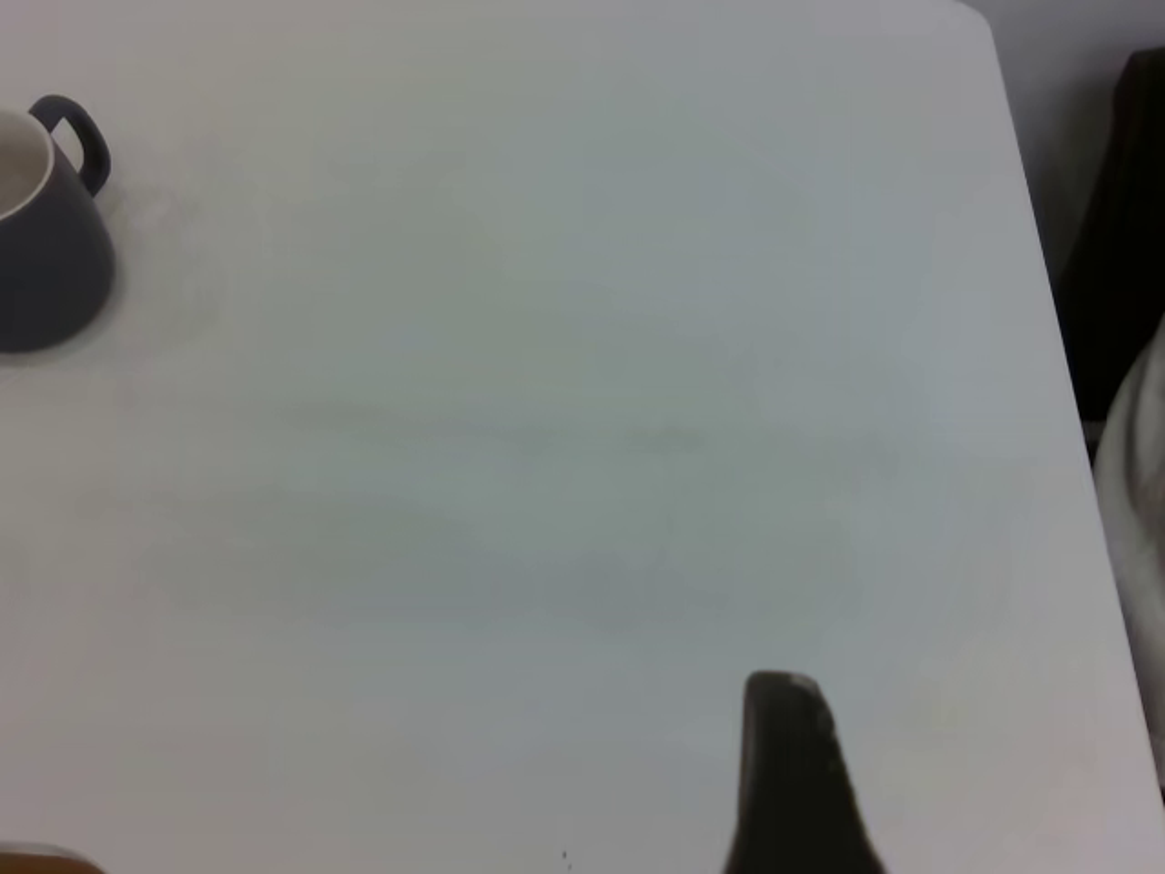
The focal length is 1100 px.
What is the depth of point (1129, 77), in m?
0.741
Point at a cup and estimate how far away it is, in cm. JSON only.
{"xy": [55, 237], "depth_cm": 49.0}
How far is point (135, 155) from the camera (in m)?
0.593
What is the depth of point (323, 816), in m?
0.436
